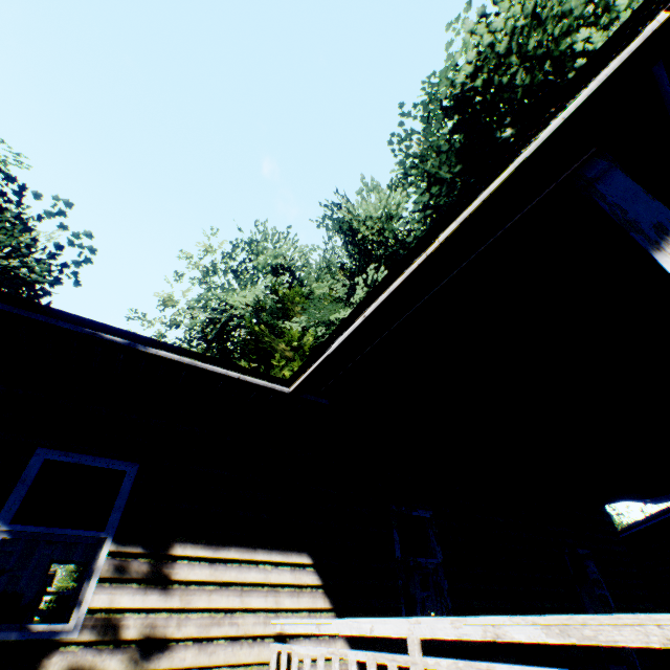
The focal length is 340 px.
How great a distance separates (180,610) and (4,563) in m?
10.5

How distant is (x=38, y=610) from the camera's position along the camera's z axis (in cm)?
5256

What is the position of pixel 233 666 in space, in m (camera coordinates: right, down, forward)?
(-1.08, 3.54, 3.58)

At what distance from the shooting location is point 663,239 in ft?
5.96

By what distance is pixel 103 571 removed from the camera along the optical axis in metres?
3.45

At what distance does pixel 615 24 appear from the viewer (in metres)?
8.20

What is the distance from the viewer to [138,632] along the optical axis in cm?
334

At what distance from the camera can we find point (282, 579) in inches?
168

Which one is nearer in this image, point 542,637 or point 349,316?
point 542,637

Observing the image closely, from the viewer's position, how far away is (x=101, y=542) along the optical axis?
11.8 ft

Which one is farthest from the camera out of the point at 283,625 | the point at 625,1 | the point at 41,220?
the point at 41,220

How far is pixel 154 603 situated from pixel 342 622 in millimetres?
2068

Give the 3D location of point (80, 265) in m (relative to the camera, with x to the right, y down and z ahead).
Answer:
(-24.61, -6.72, 32.34)

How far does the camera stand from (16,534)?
3.30 meters

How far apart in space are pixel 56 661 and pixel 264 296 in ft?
47.5

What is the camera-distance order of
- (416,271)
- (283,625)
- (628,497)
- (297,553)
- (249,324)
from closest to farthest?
(416,271), (283,625), (297,553), (628,497), (249,324)

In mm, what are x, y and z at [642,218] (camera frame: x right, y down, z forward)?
(1782, -677, 1942)

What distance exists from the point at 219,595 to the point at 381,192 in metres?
12.9

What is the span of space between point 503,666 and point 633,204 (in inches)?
108

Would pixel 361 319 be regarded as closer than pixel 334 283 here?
Yes

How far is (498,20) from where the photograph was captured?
25.2 ft

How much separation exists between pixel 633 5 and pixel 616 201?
44.1 ft

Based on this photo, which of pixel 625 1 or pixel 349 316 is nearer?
pixel 349 316
